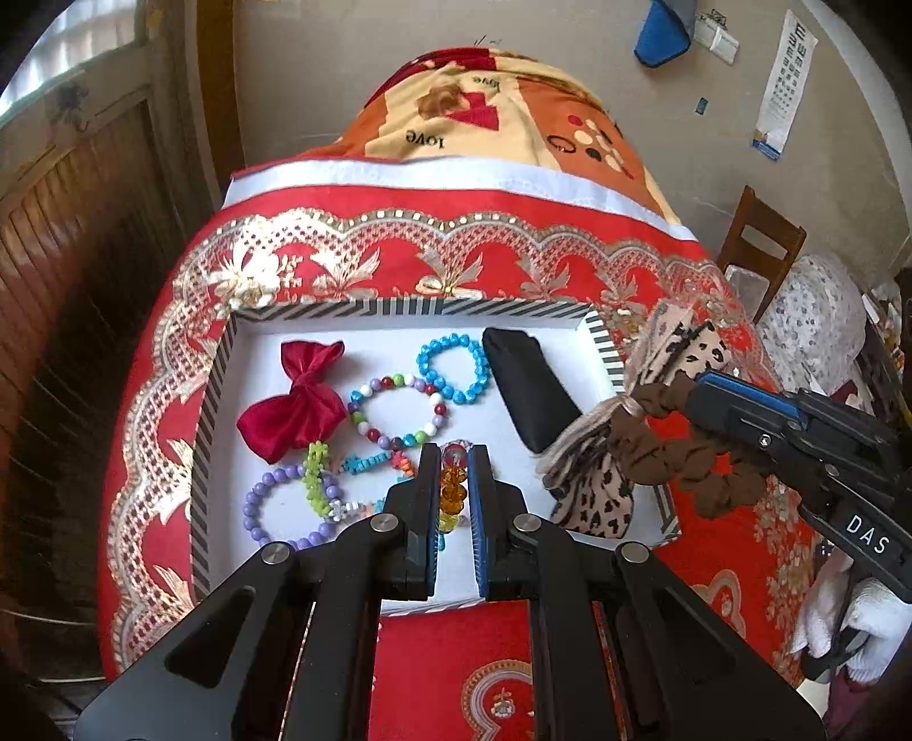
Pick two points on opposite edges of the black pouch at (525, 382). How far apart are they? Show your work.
Real size ≈ 4.4 cm
Edges: (502, 397), (550, 368)
Apparent size = √((550 − 502)² + (397 − 368)²) = 56 px
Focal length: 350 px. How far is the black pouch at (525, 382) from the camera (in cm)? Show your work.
Distance from the camera = focal length × real size / apparent size = 350 × 4.4 / 56 = 27.5 cm
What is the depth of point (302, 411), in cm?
22.6
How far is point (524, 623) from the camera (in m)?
0.189
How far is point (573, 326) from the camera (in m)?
0.335
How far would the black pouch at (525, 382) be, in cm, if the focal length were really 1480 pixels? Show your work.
Distance from the camera = focal length × real size / apparent size = 1480 × 4.4 / 56 = 116.3 cm
